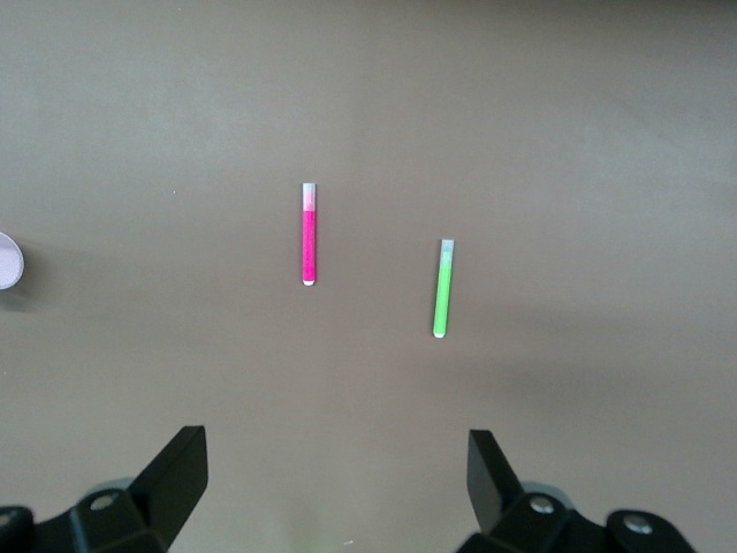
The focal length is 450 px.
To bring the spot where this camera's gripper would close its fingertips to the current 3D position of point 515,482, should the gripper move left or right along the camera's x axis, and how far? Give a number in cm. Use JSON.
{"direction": "right", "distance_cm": 4.8}

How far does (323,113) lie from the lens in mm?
563

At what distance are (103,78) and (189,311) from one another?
12.42 inches

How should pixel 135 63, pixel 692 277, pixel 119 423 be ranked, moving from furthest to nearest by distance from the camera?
pixel 119 423, pixel 692 277, pixel 135 63

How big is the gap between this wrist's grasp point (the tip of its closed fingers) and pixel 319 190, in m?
0.454

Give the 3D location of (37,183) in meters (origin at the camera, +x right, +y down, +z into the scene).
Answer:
(-0.440, -0.125, 0.581)

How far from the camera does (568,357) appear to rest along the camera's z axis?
616mm

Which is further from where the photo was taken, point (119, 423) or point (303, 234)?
point (119, 423)

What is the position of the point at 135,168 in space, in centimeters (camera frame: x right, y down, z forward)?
(-30.8, -14.3, 57.7)

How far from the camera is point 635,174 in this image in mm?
572

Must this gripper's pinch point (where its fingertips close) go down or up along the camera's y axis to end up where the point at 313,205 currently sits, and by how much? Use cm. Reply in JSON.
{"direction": "up", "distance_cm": 15.4}

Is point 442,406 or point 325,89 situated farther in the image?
point 442,406

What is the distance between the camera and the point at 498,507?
0.115 metres

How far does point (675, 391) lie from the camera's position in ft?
2.042

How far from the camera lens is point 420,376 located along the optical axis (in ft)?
2.042

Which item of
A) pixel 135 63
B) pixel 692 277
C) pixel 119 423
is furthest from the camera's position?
pixel 119 423

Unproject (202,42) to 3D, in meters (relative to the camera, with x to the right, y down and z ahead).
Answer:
(-0.210, -0.294, 0.549)

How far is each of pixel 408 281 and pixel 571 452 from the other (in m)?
0.347

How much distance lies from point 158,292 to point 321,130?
310 mm

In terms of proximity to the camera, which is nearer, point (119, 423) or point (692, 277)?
point (692, 277)

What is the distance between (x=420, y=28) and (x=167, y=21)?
0.313m

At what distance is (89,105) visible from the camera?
0.564 m

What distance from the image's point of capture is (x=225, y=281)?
1.974ft

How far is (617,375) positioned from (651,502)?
0.211 m

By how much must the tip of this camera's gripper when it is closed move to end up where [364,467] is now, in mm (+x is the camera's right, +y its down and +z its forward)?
(1, 216, 484)

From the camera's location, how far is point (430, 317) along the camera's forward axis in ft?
1.994
